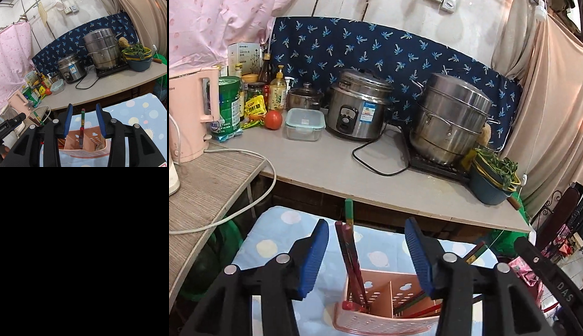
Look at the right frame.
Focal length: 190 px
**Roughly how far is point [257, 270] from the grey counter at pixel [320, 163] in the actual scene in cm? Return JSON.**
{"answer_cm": 50.8}

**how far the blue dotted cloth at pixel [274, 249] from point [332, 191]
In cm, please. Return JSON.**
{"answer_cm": 21.1}

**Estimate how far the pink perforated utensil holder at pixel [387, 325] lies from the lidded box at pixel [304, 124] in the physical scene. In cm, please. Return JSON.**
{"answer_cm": 60.9}

